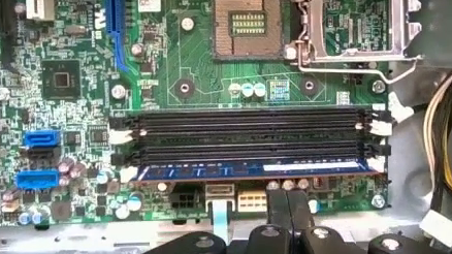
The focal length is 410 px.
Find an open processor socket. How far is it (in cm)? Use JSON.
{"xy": [246, 21], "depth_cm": 24.2}
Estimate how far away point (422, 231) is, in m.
0.260
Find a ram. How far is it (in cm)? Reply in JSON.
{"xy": [257, 167], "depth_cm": 23.3}
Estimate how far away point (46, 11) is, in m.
0.225
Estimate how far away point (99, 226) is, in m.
0.253
